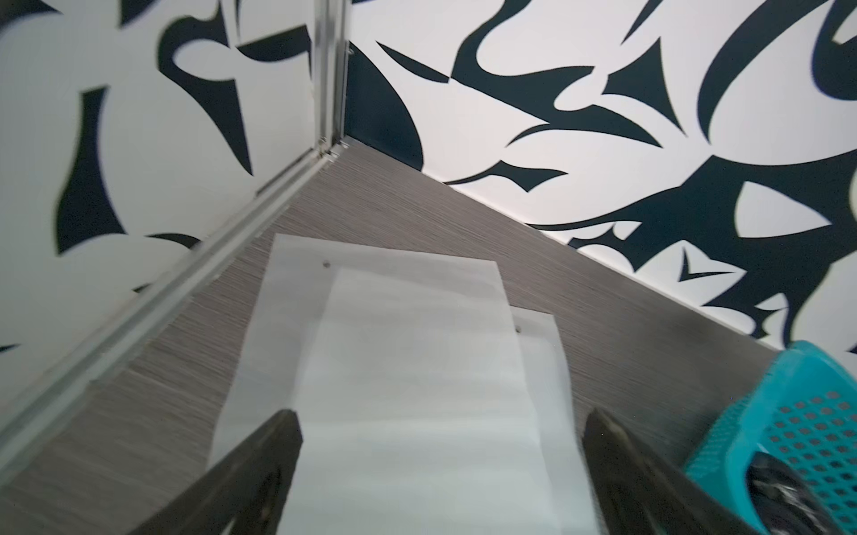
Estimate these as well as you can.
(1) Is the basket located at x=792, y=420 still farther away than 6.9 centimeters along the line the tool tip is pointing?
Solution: Yes
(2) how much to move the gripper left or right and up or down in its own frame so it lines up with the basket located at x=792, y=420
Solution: Right: 0.371 meters and down: 0.195 meters
